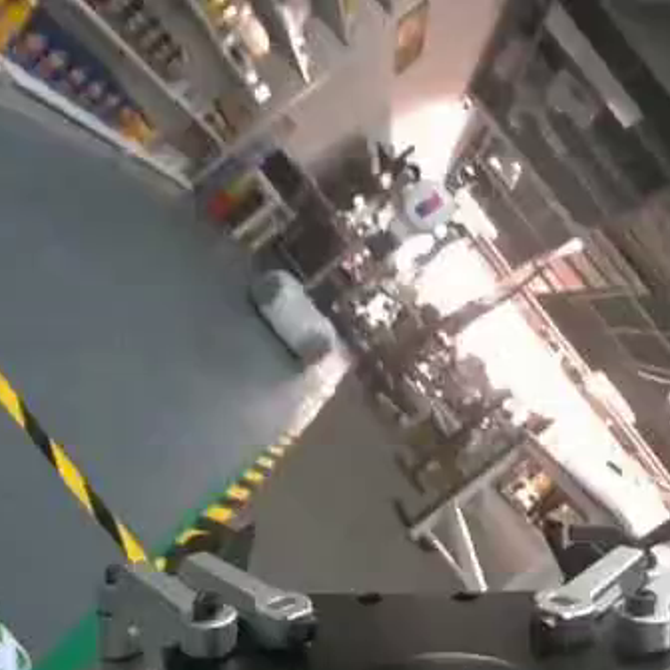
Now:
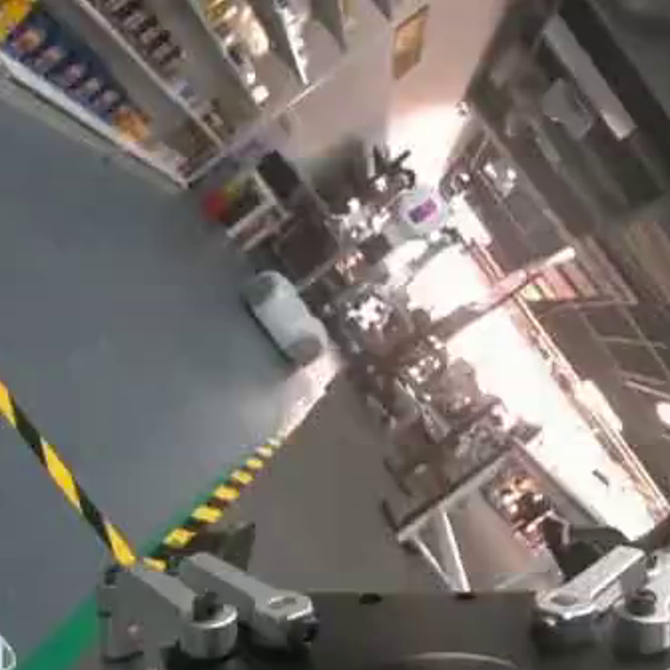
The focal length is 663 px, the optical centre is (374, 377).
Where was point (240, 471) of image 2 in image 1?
[251, 470]
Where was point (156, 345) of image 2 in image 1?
[164, 347]
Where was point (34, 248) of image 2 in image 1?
[40, 252]
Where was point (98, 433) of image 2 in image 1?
[108, 435]
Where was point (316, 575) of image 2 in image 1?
[332, 574]
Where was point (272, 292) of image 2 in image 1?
[279, 291]
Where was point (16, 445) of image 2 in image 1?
[25, 447]
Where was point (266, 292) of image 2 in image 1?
[273, 291]
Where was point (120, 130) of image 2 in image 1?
[124, 133]
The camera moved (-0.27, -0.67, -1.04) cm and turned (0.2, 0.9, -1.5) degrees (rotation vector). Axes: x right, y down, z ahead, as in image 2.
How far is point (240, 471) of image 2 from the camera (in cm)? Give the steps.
Match in image 1: (251, 470)
Lens distortion: small
Without the rotation = (251, 470) rotated by (-0.2, -0.9, 1.5) degrees = (238, 469)
Shift in x = 238 - 240 = -2 px, too small to triangulate
Depth: about 202.0 cm
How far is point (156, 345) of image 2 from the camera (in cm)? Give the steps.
Match in image 1: (164, 347)
Lens distortion: small
Without the rotation = (164, 347) rotated by (-0.2, -0.9, 1.5) degrees = (153, 344)
Shift in x = 153 - 156 = -3 px, too small to triangulate
Depth: about 211.9 cm
